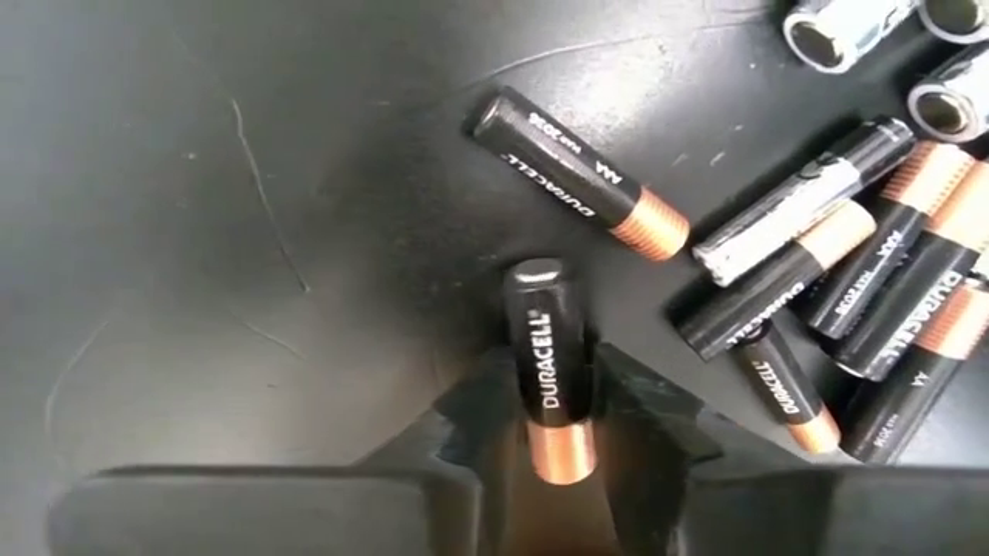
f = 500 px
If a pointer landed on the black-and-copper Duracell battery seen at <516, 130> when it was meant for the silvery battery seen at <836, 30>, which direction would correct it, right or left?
right
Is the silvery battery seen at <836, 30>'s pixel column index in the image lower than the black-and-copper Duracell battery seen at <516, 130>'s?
no
